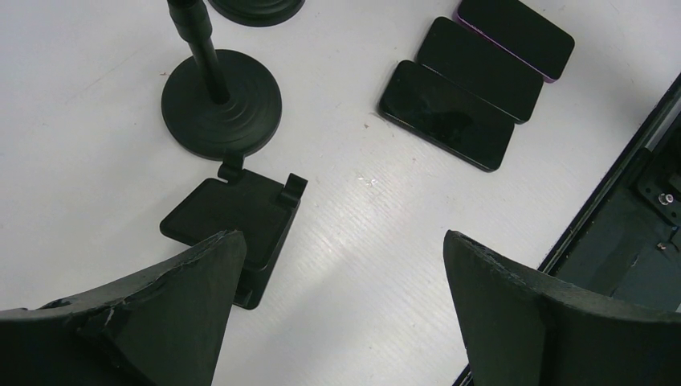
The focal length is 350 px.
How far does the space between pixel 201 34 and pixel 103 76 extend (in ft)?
0.572

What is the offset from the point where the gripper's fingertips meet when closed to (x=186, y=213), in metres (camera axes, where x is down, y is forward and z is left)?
(-0.008, 0.070, 0.099)

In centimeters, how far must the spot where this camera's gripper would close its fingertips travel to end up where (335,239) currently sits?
19.0

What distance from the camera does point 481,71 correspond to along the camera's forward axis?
1.277 ft

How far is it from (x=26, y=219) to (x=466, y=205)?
41.0cm

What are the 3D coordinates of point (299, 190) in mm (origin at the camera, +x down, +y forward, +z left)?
(-5, 280, 37)

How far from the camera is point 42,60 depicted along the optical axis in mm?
328

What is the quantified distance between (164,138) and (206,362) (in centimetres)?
27.5

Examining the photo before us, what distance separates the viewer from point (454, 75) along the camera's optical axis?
38.3 centimetres

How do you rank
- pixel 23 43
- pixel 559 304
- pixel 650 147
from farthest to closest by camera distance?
pixel 650 147 > pixel 23 43 > pixel 559 304

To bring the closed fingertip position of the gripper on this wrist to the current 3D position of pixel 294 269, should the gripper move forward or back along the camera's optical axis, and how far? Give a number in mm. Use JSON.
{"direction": "forward", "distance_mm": 177}

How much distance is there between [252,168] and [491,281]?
0.911ft

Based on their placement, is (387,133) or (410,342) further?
(387,133)

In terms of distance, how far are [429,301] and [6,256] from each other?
37.6cm

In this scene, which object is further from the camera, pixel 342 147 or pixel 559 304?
pixel 342 147

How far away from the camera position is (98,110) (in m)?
0.326

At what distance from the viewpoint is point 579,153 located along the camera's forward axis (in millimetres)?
400

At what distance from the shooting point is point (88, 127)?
322 mm

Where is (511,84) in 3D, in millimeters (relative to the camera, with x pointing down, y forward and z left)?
(-128, 393, -189)

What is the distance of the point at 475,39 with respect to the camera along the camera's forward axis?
0.396 m

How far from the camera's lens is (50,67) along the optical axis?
0.328 metres

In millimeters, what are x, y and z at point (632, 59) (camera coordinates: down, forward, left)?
(-174, 438, -366)

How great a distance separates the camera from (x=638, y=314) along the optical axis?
6.2cm

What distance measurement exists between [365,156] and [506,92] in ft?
0.590

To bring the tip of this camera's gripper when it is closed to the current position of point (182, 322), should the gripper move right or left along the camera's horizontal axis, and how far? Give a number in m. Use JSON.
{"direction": "left", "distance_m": 0.043}

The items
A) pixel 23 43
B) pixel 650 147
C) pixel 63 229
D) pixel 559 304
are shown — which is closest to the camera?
pixel 559 304
